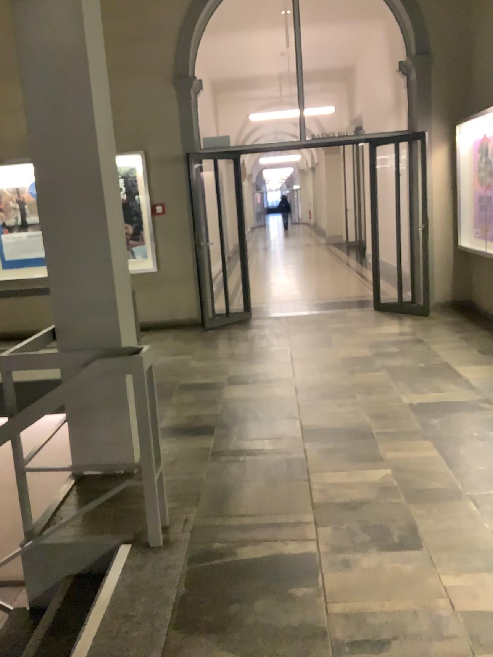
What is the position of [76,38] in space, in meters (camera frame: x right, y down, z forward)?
(-0.89, -1.53, 3.16)

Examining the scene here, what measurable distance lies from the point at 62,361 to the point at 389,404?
246 centimetres

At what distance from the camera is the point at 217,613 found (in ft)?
7.63

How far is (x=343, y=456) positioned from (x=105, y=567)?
146cm

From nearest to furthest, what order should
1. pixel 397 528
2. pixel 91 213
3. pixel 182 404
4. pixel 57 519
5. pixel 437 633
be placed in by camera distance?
1. pixel 437 633
2. pixel 397 528
3. pixel 57 519
4. pixel 91 213
5. pixel 182 404

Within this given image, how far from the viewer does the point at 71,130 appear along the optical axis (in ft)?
10.6

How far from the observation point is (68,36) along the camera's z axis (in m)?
3.15

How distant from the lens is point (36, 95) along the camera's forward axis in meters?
3.21

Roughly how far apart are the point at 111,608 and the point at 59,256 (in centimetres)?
186

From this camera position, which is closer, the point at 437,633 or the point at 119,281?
the point at 437,633

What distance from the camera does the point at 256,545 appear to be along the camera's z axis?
2.76 metres

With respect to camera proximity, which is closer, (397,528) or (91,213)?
(397,528)

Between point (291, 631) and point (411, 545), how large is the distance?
727 millimetres

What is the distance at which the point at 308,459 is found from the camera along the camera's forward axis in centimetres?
360

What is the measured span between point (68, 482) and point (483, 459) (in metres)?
2.31

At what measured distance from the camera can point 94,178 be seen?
3327 mm

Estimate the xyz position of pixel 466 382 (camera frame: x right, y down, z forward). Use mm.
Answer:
(1699, 414, 4774)

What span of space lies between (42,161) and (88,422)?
58.0 inches

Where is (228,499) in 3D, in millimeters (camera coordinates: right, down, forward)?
(-93, 886, 3193)

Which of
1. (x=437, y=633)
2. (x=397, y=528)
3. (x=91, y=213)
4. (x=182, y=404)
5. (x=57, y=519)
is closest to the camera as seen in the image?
(x=437, y=633)

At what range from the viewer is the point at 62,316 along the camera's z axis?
3453mm

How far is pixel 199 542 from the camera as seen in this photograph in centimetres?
282
